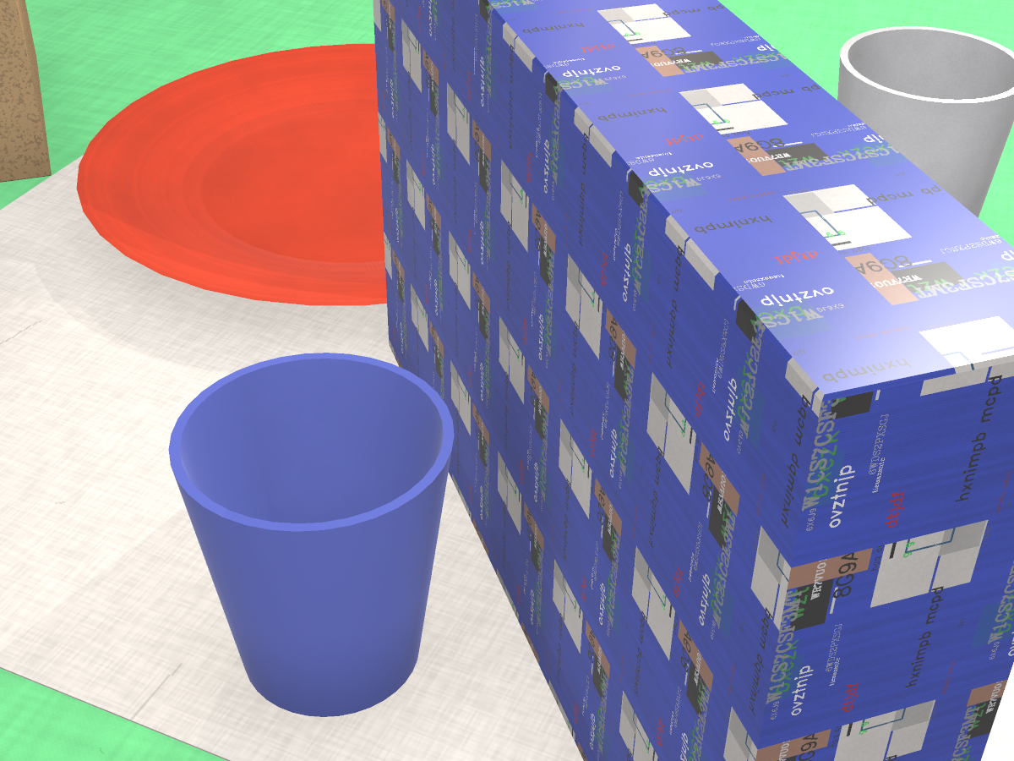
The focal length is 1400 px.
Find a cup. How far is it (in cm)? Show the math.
Pixel: (318, 462)
Endpoints: (280, 357), (400, 686)
Span in the image = sqrt((400 - 280)**2 + (686 - 357)**2) = 350 px
Physical span ~ 10.6 cm
Depth = focal length * physical span / span in the image = 1400 * 10.6 / 350 = 42.4 cm
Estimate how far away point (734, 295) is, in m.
0.25
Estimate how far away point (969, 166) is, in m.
0.54
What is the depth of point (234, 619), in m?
0.40
